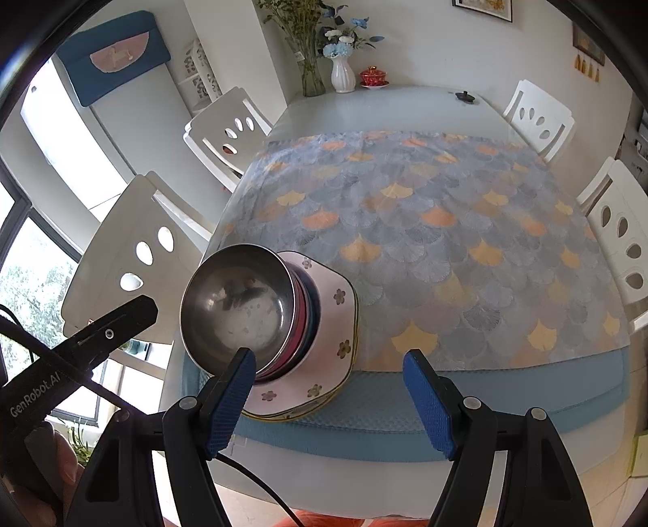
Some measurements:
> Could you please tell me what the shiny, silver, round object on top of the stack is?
It is a metal bowl.
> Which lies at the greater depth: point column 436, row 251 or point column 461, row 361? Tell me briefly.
Point column 436, row 251 is the farther one.
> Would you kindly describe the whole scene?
A gripper with blue pads is held over a dining table surrounded by white chairs with oval cutouts. A stack of dishes sits near the front edge on a cloth with a scale-like pattern, while flowers and a small red pot stand towards the far end. Daylight comes in through windows on the left.
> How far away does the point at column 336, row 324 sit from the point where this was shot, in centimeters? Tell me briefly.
About 26.4 centimetres.
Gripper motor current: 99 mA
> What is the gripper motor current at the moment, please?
It is 99 mA.
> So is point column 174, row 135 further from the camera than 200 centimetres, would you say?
no
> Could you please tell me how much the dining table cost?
Sorry, the photo can't show that.
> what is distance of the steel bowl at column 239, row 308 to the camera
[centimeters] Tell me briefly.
That's 23.3 centimetres.
